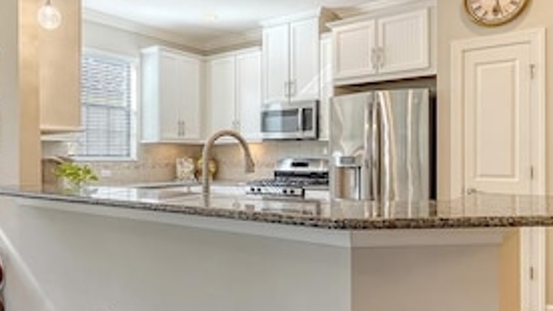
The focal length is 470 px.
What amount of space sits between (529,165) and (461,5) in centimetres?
127

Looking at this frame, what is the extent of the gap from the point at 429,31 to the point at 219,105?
8.30ft

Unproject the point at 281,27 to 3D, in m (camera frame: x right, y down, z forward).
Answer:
(0.03, -1.37, 5.03)

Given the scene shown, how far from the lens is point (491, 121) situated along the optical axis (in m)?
3.51

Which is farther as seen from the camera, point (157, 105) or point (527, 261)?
point (157, 105)

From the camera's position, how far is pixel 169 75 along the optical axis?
17.1ft

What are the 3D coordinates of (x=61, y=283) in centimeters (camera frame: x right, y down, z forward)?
(-106, 62, 225)

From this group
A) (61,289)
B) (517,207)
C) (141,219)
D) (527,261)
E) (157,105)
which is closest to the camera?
(517,207)

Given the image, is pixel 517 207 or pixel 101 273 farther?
pixel 101 273

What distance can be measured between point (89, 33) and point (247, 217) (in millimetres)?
4119

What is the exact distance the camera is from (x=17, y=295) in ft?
8.36

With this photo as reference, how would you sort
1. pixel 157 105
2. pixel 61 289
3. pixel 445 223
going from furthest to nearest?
pixel 157 105, pixel 61 289, pixel 445 223

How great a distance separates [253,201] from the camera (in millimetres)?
1689

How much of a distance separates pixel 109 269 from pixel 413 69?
3054 millimetres

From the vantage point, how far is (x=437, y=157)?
12.4ft

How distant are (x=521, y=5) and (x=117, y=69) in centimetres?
387

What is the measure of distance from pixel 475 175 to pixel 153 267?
8.58ft

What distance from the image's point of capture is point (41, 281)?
2.38m

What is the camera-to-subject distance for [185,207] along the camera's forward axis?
1.45 m

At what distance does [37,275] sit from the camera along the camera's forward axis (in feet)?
7.89

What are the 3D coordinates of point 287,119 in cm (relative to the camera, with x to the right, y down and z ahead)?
(9, -38, 491)

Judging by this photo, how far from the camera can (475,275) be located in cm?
137

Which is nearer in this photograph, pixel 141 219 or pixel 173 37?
pixel 141 219
